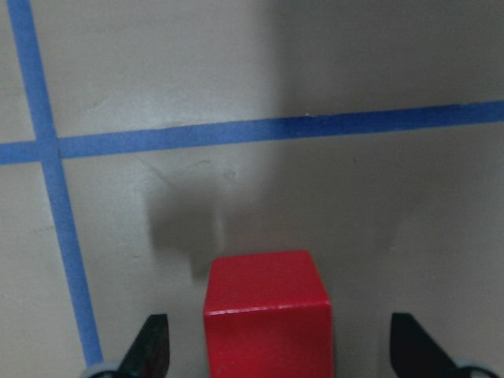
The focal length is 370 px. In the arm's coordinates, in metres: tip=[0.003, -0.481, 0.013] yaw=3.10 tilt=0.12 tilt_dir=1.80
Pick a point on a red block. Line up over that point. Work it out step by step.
Red block: pixel (268, 322)
Spot straight below the gripper: (282, 321)
Offset right in the picture ≈ -0.007 m
Offset up in the picture ≈ 0.012 m
Picture right, in the arm's axes = (cos(yaw), sin(yaw)) = (cos(3.10), sin(3.10)) = (-0.999, 0.042)
Picture up, in the arm's axes = (-sin(yaw), cos(yaw)) = (-0.042, -0.999)
Move = offset right × picture right + offset up × picture up = -0.007 × (-0.999, 0.042) + 0.012 × (-0.042, -0.999) = (0.006, -0.012) m
Target = tip + move = (0.003, -0.481) + (0.006, -0.012) = (0.009, -0.493) m
Distance to move = √(0.006² + (-0.012)²) = 0.013 m
Lined up to begin with (within 0.02 m)? 0.013 < 0.02, so yes
